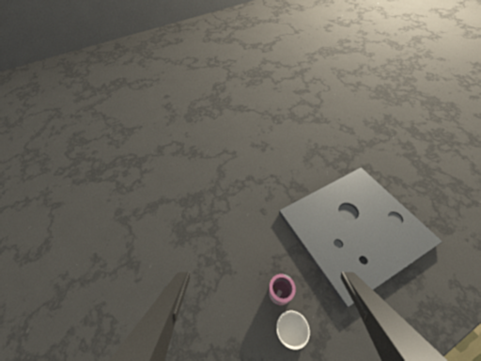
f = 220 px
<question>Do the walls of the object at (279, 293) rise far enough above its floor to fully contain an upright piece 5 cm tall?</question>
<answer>No</answer>
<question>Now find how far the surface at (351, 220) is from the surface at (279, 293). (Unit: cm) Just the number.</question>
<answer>16</answer>
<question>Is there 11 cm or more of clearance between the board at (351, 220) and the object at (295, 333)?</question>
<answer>No</answer>
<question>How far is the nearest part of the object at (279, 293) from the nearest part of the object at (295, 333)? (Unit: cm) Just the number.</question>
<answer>1</answer>
